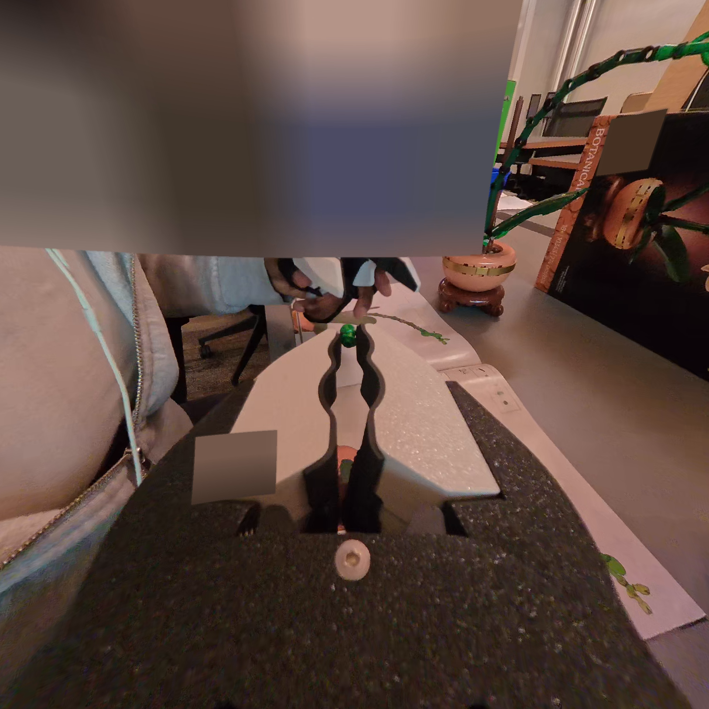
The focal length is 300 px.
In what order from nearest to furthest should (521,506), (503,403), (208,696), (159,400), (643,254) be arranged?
(208,696) → (521,506) → (159,400) → (503,403) → (643,254)

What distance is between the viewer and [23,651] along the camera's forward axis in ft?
0.444

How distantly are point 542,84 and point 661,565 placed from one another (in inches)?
257.18

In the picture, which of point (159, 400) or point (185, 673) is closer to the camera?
point (185, 673)

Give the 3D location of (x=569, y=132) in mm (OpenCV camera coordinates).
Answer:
(1845, -1909, 2552)

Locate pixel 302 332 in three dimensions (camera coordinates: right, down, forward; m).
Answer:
(-0.059, -0.025, 0.340)

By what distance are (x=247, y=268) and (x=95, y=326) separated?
0.461ft

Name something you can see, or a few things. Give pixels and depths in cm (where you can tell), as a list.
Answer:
- brown stand [473,295]: 35.0 cm
- green chain-like stem [544,107]

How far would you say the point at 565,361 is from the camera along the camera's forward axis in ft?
0.956

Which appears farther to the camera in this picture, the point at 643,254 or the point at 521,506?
the point at 643,254

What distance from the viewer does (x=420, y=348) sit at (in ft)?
1.024

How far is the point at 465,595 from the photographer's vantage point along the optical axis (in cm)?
4.5

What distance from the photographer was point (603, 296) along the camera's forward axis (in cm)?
33.4

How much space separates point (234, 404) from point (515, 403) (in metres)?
0.238

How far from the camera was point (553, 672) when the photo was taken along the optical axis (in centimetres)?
3.9

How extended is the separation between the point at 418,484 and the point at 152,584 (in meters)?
0.051

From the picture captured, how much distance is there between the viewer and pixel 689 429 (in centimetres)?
22.5

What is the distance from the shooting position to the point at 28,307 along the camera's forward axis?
0.152m
